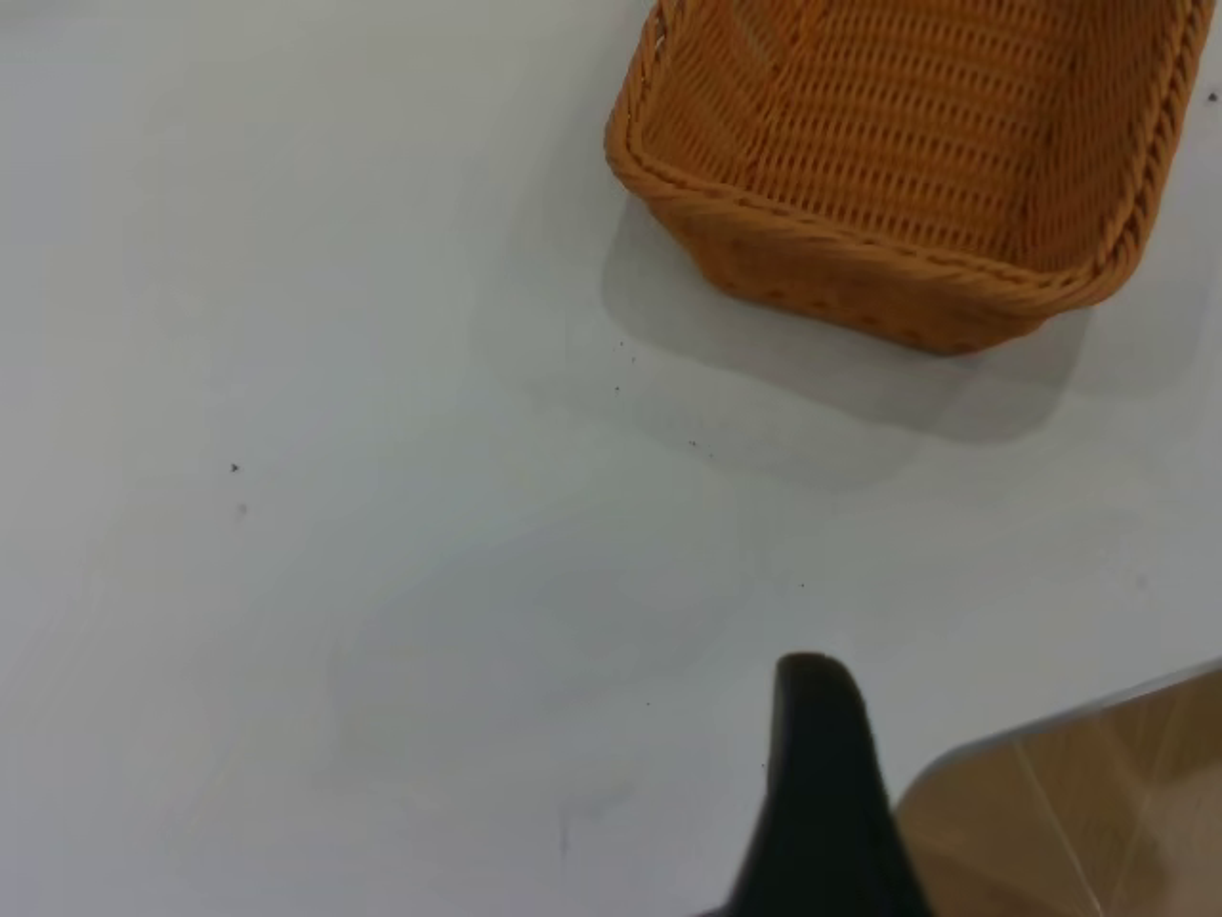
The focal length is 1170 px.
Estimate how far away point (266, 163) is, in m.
0.575
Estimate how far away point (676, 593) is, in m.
0.457
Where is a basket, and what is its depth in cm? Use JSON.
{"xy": [919, 172], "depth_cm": 52.9}
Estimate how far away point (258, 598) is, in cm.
46.9
